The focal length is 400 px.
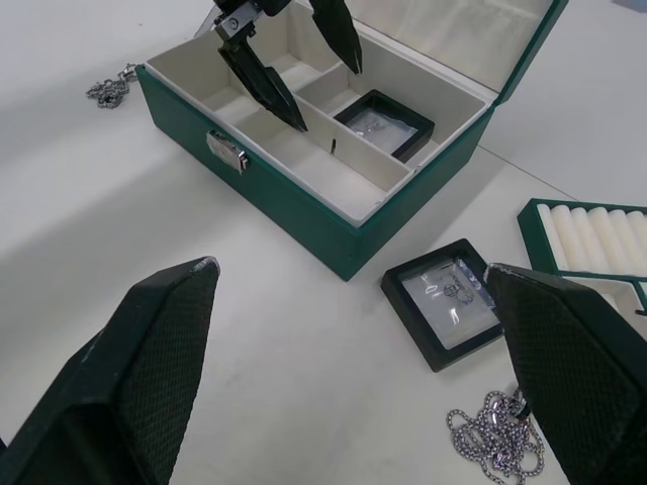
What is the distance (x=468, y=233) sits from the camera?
11.78 inches

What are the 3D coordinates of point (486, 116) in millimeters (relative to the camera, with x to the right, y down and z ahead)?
(122, -93, 292)

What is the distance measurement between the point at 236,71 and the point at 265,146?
0.068m

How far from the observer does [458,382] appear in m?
0.238

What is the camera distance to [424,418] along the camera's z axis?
226mm

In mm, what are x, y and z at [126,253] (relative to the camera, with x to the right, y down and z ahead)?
(-136, 8, 274)

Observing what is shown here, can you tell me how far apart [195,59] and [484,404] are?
13.05 inches

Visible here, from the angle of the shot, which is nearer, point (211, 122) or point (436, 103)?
point (211, 122)

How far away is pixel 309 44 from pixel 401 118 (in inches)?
4.77

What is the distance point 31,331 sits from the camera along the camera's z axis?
23.9 centimetres

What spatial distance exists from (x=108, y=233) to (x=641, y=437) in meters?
0.302

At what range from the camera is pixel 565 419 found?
0.072m

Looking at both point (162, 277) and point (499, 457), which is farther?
point (499, 457)

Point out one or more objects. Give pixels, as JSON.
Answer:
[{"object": "silver chain", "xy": [497, 437]}]

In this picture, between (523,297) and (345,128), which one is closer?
(523,297)

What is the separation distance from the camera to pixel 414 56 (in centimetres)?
32.7

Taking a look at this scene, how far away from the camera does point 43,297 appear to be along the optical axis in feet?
0.827

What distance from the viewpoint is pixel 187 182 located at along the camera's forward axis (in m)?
0.311
